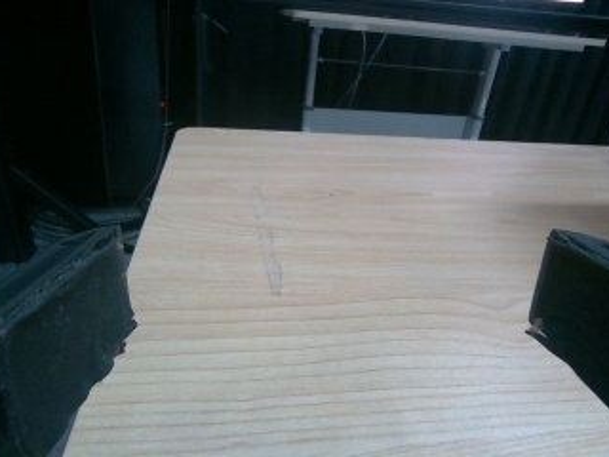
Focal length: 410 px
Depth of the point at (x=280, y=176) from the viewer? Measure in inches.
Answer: 13.3in
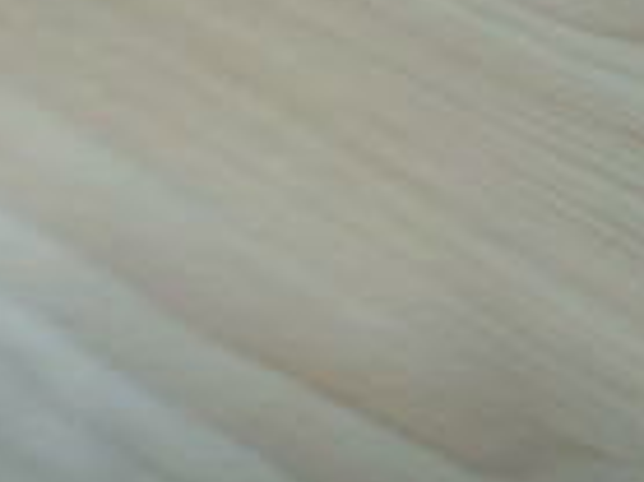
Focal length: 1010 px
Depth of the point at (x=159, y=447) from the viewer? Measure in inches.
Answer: 5.1in
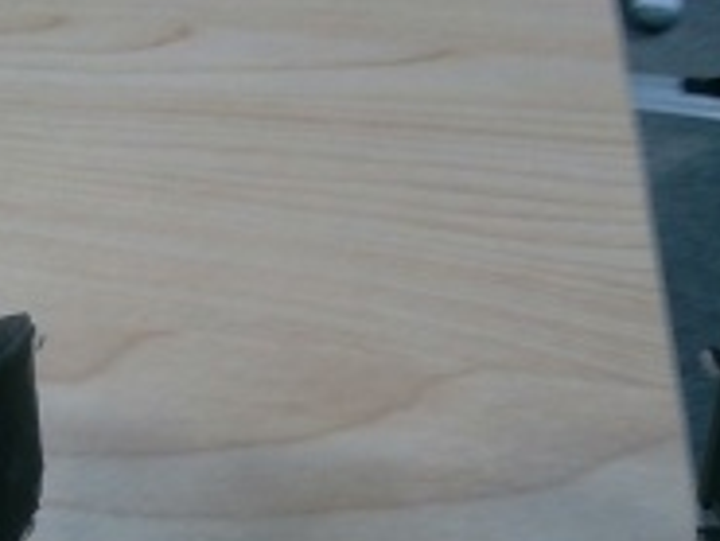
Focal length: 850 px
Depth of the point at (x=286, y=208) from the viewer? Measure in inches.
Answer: 6.8in
